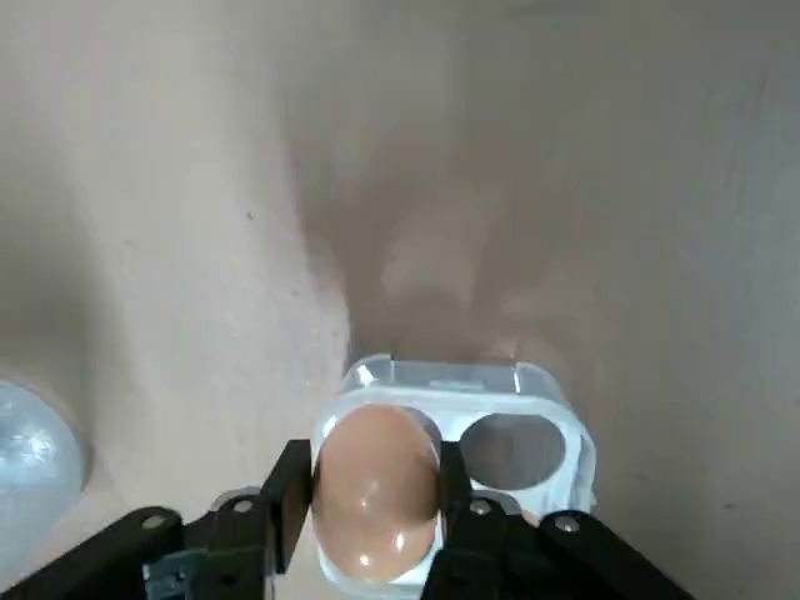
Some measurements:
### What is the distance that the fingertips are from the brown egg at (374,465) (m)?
0.02 metres away.

